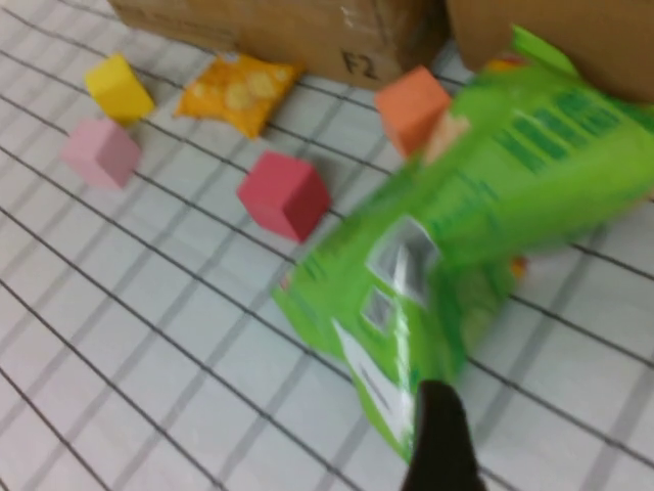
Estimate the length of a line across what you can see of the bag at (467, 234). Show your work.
Actual size: about 16.1 cm
Edges: (349, 366), (596, 90)
Apparent size = sqrt((596 - 349)^2 + (366 - 90)^2) = 370 px
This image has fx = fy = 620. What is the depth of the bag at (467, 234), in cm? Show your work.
Depth = focal length * actual size / apparent size = 620 * 16.1 / 370 = 27.0 cm
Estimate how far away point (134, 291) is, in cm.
39.3
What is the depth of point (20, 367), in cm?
39.0
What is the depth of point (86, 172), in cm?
43.7
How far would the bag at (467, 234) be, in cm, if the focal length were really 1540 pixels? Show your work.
Depth = focal length * actual size / apparent size = 1540 * 16.1 / 370 = 67.0 cm
